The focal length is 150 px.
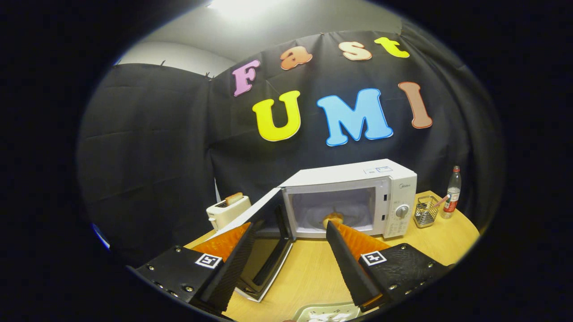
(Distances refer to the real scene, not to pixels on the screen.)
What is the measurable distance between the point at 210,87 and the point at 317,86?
0.91m

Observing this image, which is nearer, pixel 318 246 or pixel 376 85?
pixel 318 246

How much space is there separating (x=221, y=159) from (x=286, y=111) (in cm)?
57.6

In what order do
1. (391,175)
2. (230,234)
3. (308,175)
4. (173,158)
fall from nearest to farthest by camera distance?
(230,234), (391,175), (308,175), (173,158)

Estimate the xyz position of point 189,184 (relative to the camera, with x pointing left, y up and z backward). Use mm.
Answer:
(648, -125, -771)

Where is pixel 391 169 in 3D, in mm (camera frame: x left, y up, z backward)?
(-283, -9, -344)

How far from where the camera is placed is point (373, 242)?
8.7 centimetres

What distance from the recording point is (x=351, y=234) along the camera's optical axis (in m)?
0.11

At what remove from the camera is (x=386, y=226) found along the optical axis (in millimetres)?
309

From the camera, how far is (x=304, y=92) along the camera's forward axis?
71.6 cm

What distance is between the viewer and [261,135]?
0.84 metres

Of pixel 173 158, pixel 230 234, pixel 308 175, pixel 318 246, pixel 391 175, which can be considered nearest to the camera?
pixel 230 234

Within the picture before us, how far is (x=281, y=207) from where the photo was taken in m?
0.40

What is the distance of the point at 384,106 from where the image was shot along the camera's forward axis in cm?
55.7

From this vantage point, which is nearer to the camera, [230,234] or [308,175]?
[230,234]

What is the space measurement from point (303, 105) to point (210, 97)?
795 millimetres

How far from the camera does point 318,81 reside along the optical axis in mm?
670

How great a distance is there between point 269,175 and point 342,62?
88.7 centimetres

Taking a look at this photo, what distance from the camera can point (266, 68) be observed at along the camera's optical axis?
0.78 m

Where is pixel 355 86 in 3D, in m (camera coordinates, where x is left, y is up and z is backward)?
(-0.335, 0.479, -0.598)

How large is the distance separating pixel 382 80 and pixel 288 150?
27.60 inches

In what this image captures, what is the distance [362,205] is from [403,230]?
0.23 meters
